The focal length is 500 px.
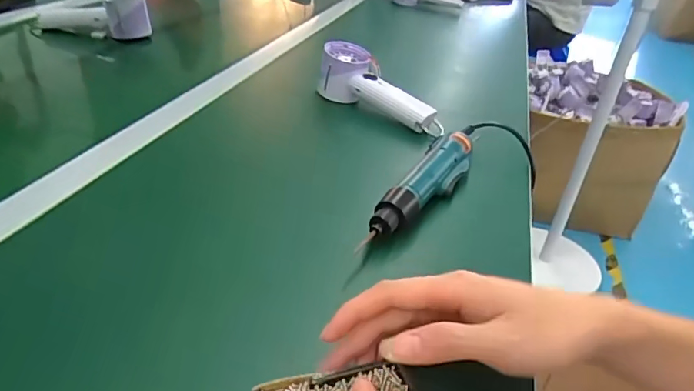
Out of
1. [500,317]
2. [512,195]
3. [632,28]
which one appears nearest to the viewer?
[500,317]

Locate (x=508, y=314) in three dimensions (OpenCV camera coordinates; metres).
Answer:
(0.089, 0.065, 0.273)

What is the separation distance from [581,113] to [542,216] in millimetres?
374

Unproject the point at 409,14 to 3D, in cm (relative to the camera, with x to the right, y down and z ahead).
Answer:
(15.7, -45.3, 124.8)

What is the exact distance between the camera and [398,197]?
0.444 metres

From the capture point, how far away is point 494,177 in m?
0.592

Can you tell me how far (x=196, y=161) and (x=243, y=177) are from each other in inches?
2.44

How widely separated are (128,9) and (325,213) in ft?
1.529

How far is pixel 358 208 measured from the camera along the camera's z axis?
2.208ft

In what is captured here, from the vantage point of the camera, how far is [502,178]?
1.943 feet

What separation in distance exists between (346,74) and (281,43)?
0.388 meters

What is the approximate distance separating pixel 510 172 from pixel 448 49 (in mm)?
821

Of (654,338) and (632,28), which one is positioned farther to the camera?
(632,28)

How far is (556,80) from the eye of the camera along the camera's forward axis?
1836mm

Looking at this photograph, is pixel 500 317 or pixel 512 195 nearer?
pixel 500 317

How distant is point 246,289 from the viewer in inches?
27.89

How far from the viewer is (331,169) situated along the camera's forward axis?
64.4 cm

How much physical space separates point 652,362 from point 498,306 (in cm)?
10.8

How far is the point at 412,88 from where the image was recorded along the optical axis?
1.405 metres

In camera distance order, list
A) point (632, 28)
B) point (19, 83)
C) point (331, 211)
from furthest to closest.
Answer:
point (19, 83)
point (632, 28)
point (331, 211)

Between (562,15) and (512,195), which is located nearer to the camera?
(512,195)

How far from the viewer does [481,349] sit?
0.848 feet

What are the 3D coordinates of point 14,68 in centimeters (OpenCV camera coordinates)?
(-117.6, -44.7, 176.3)
